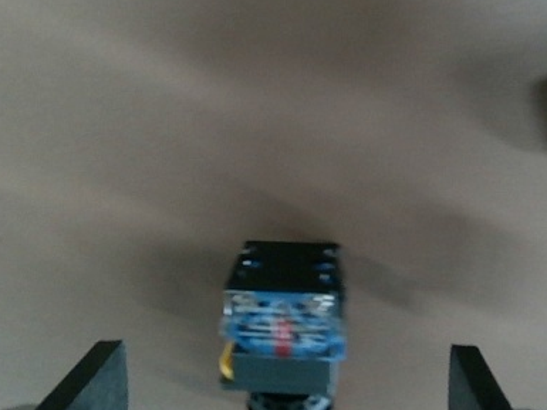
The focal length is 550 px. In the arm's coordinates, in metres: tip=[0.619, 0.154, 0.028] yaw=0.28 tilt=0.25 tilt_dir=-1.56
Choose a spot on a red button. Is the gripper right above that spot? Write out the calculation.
Red button: at (283, 361)
Where the gripper would land: (293, 349)
Error right in the image ≈ -0.003 m
Error up in the image ≈ -0.004 m
Image right, in the arm's axes = (cos(yaw), sin(yaw)) = (cos(0.28), sin(0.28)) = (0.961, 0.276)
Image up, in the arm's axes = (-sin(yaw), cos(yaw)) = (-0.276, 0.961)
Move = error right × image right + error up × image up = -0.003 × (0.961, 0.276) + (-0.004) × (-0.276, 0.961) = (-0.002, -0.005) m
Target = tip + move = (0.619, 0.154) + (-0.002, -0.005) = (0.617, 0.149) m
Length of the move = √((-0.002)² + (-0.005)²) = 0.005 m
Lined up (within 0.02 m)? 0.005 < 0.02, so yes
